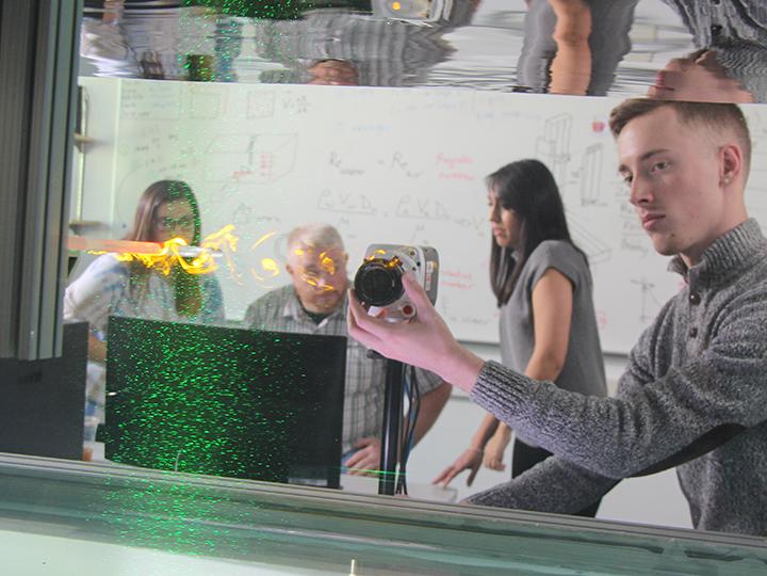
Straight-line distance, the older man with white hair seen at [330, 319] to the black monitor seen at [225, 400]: 0.42 m.
